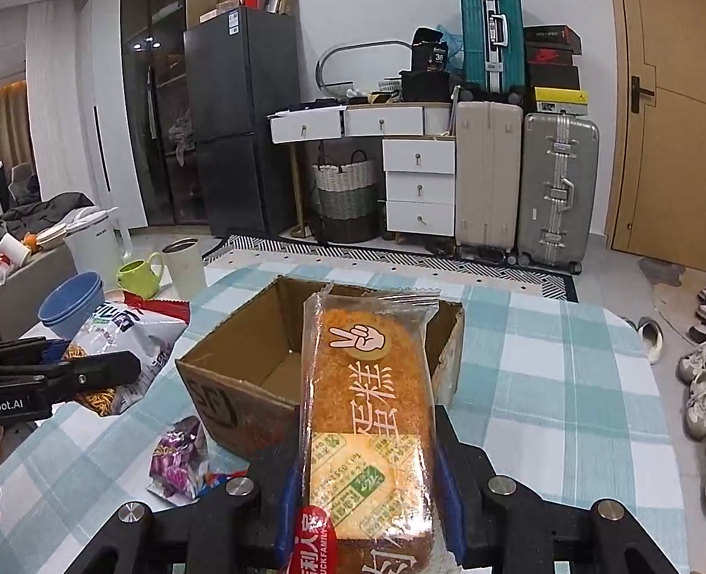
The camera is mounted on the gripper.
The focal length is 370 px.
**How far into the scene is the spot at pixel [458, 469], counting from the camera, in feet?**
approximately 0.3 ft

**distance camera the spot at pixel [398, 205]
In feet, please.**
approximately 7.2 ft

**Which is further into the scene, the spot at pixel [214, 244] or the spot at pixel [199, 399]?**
the spot at pixel [214, 244]

